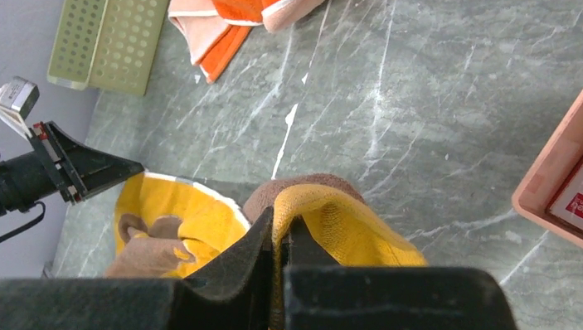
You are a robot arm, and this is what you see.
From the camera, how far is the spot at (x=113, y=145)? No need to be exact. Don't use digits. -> fifty-nine centimetres
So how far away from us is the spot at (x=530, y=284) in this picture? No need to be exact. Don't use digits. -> nineteen centimetres
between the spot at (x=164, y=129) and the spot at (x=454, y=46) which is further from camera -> the spot at (x=164, y=129)
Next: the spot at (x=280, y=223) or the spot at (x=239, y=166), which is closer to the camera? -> the spot at (x=280, y=223)
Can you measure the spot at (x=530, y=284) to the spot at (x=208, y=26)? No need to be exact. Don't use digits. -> forty centimetres
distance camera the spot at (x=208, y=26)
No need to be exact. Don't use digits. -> forty-three centimetres
